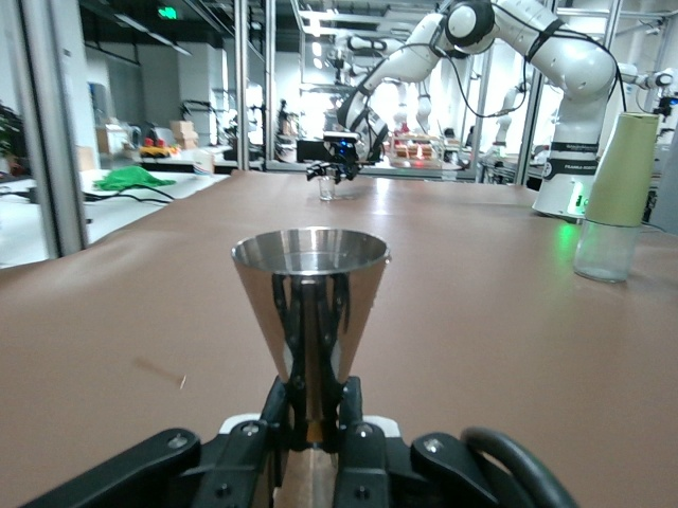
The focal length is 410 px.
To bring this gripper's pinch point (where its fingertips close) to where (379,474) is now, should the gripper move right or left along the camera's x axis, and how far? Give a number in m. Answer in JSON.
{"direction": "right", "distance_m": 0.019}

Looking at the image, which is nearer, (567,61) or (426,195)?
(567,61)

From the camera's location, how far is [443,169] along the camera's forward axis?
7.678ft

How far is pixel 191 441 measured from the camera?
11.1 centimetres

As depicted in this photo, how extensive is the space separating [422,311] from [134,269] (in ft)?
1.255

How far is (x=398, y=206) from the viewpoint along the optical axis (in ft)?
3.620

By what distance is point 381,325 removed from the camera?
43.3cm

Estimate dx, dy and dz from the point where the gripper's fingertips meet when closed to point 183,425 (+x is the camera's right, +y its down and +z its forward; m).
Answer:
(-0.096, 0.051, 0.110)

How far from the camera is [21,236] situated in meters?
0.701

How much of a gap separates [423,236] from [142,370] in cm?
58.9

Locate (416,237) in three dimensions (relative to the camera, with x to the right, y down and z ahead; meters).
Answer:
(0.144, -0.040, 0.795)

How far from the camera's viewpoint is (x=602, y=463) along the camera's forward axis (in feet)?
0.855

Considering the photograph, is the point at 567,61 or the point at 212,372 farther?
the point at 567,61

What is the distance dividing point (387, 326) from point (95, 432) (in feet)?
0.883

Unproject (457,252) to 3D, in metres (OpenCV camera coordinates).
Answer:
(0.199, -0.010, 0.711)

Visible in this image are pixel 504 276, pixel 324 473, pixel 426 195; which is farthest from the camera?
pixel 426 195

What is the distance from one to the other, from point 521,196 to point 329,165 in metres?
0.701

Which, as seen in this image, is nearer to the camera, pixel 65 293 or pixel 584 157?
pixel 65 293

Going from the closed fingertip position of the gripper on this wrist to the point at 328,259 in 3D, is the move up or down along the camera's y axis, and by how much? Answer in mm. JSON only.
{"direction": "up", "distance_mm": 62}

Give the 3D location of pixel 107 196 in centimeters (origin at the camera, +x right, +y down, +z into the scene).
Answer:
(-60.5, -16.0, 105.1)

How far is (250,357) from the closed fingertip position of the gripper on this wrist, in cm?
21.0

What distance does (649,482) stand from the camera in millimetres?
249

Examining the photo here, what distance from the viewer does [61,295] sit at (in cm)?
46.0

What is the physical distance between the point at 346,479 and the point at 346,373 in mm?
39

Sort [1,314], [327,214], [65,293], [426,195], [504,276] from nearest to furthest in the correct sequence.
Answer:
[1,314]
[65,293]
[504,276]
[327,214]
[426,195]

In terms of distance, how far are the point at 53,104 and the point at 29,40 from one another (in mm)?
70

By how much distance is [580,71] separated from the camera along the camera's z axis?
0.969 meters
